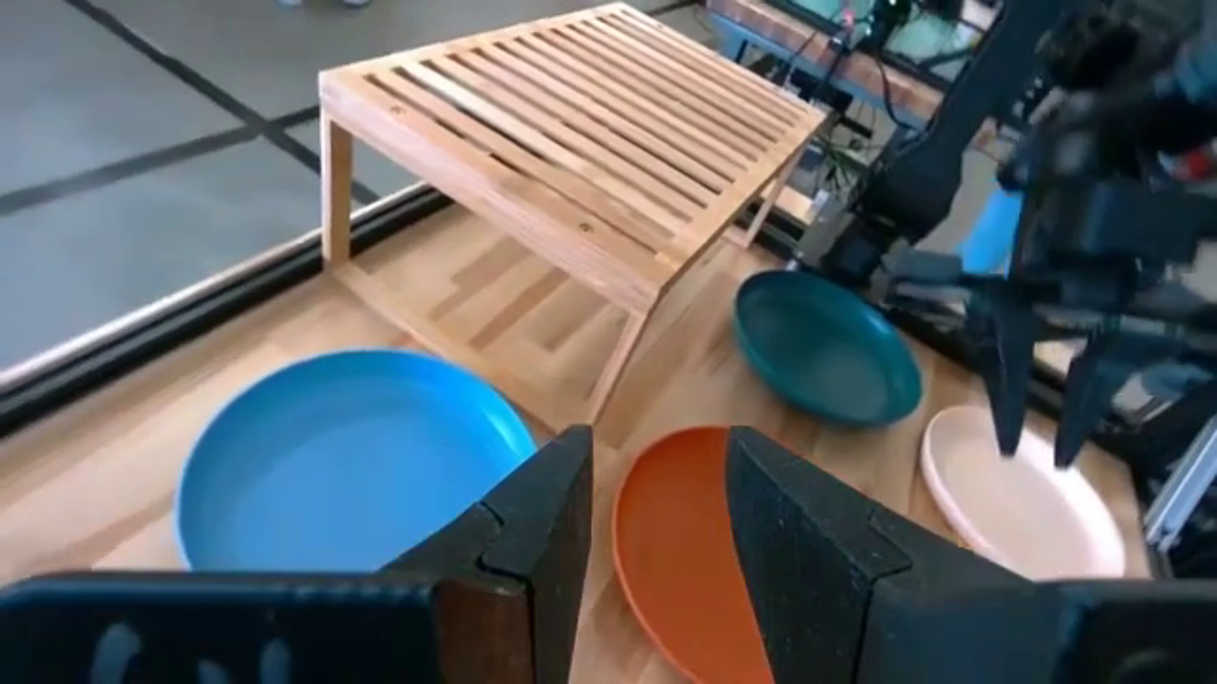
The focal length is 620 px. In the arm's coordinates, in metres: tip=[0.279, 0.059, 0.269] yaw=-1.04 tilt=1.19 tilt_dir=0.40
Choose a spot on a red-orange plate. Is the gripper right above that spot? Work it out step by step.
Red-orange plate: at (674, 548)
Going straight down, the gripper lands: below the image
Offset right in the image ~ 0.119 m
Offset up in the image ~ 0.148 m
Image right, in the arm's axes = (cos(yaw), sin(yaw)) = (cos(-1.04), sin(-1.04)) = (0.506, -0.862)
Image up, in the arm's axes = (-sin(yaw), cos(yaw)) = (0.862, 0.506)
Move = offset right * image right + offset up * image up = 0.119 * (0.506, -0.862) + 0.148 * (0.862, 0.506) = (0.188, -0.028) m
Target = tip + move = (0.279, 0.059) + (0.188, -0.028) = (0.467, 0.031) m
Length of the move = sqrt(0.188**2 + (-0.028)**2) = 0.190 m
Lined up (within 0.02 m)? 0.190 >= 0.02, so no
